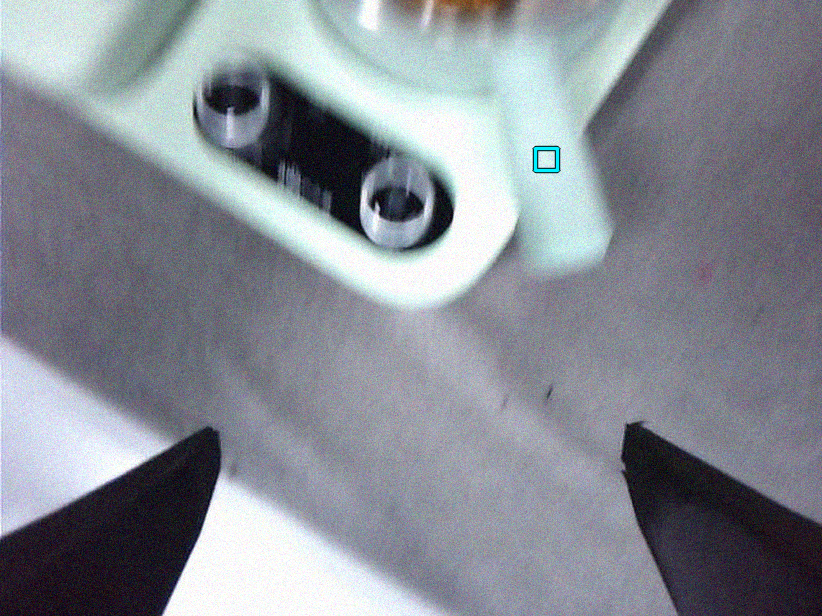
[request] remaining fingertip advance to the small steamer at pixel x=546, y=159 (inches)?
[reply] 4.3
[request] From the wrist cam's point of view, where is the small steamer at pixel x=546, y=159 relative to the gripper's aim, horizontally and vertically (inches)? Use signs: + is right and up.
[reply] (+1.7, +1.8)
